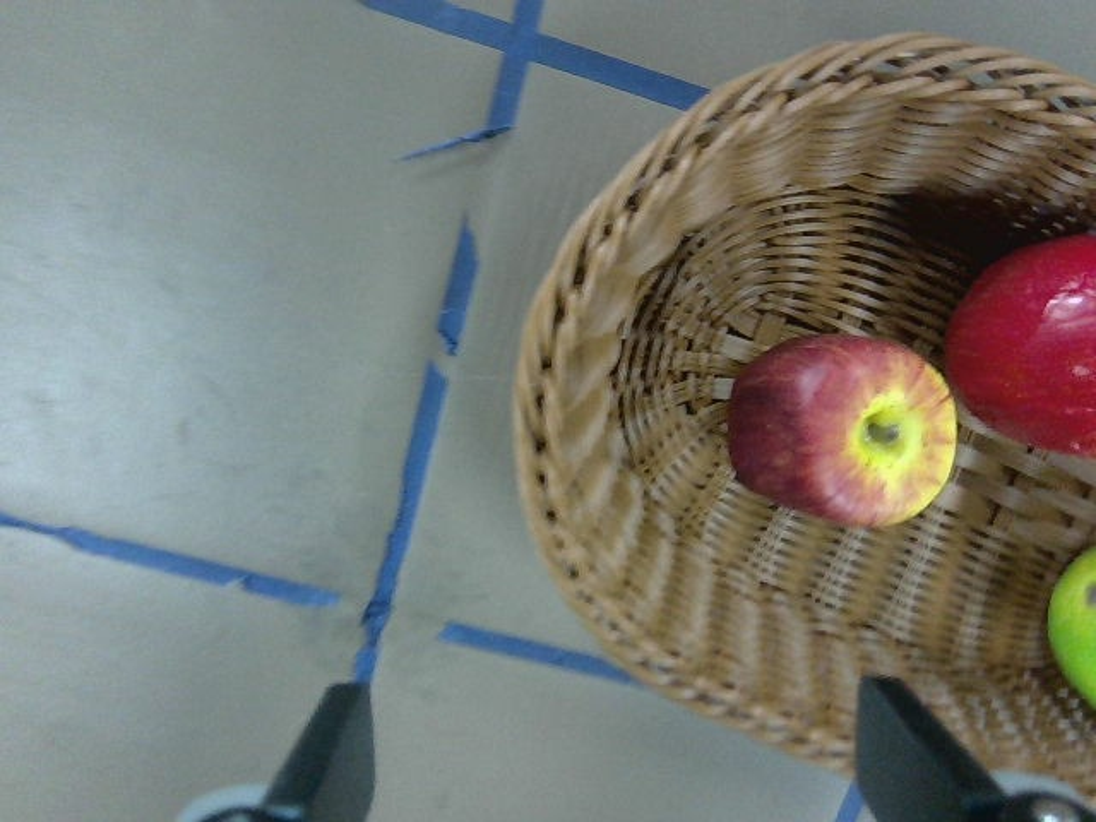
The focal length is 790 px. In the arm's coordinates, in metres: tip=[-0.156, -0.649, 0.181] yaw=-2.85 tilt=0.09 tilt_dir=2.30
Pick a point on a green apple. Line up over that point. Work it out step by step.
Green apple: pixel (1071, 615)
Going straight down, the gripper lands at: (575, 527)
Offset right in the picture ≈ 0.202 m
Offset up in the picture ≈ -0.054 m
Picture right, in the arm's axes = (cos(yaw), sin(yaw)) = (cos(-2.85), sin(-2.85)) = (-0.958, -0.287)
Picture up, in the arm's axes = (-sin(yaw), cos(yaw)) = (0.287, -0.958)
Move = offset right × picture right + offset up × picture up = 0.202 × (-0.958, -0.287) + (-0.054) × (0.287, -0.958) = (-0.209, -0.006) m
Target = tip + move = (-0.156, -0.649) + (-0.209, -0.006) = (-0.365, -0.655) m
Distance to move = √((-0.209)² + (-0.006)²) = 0.209 m
Lined up to begin with (within 0.02 m)? 0.209 ≥ 0.02, so no
